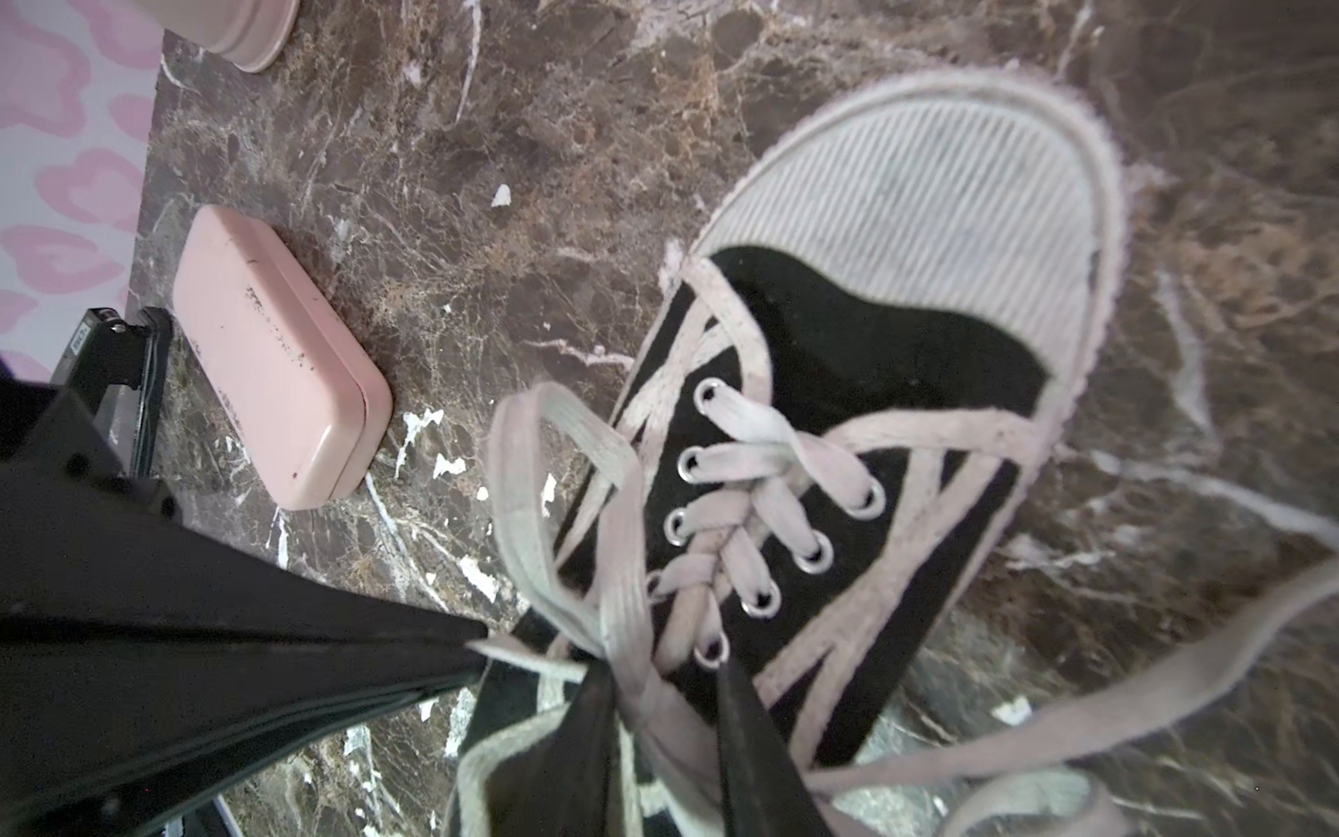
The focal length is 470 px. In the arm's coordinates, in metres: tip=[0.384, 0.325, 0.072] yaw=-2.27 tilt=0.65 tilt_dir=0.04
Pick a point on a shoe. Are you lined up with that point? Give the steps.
Shoe: pixel (867, 358)
Spot straight below the gripper: (664, 688)
Gap right in the picture ~ 0.037 m
Gap up in the picture ~ 0.062 m
Picture right, in the arm's axes = (cos(yaw), sin(yaw)) = (cos(-2.27), sin(-2.27)) = (-0.644, -0.765)
Picture up, in the arm's axes = (-sin(yaw), cos(yaw)) = (0.765, -0.644)
Move = gap right * picture right + gap up * picture up = 0.037 * (-0.644, -0.765) + 0.062 * (0.765, -0.644) = (0.024, -0.068) m
Goal = tip + move = (0.384, 0.325) + (0.024, -0.068) = (0.408, 0.257) m
Length of the move = sqrt(0.024**2 + (-0.068)**2) = 0.072 m
Lined up (within 0.02 m)? 0.072 >= 0.02, so no
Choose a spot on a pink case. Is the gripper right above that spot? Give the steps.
Pink case: pixel (304, 393)
Spot straight below the gripper: (664, 688)
Gap right in the picture ~ -0.195 m
Gap up in the picture ~ 0.062 m
Picture right, in the arm's axes = (cos(yaw), sin(yaw)) = (cos(-2.27), sin(-2.27)) = (-0.644, -0.765)
Picture up, in the arm's axes = (-sin(yaw), cos(yaw)) = (0.765, -0.644)
Move = gap right * picture right + gap up * picture up = -0.195 * (-0.644, -0.765) + 0.062 * (0.765, -0.644) = (0.173, 0.109) m
Goal = tip + move = (0.384, 0.325) + (0.173, 0.109) = (0.557, 0.434) m
Length of the move = sqrt(0.173**2 + 0.109**2) = 0.204 m
Lined up (within 0.02 m)? 0.204 >= 0.02, so no
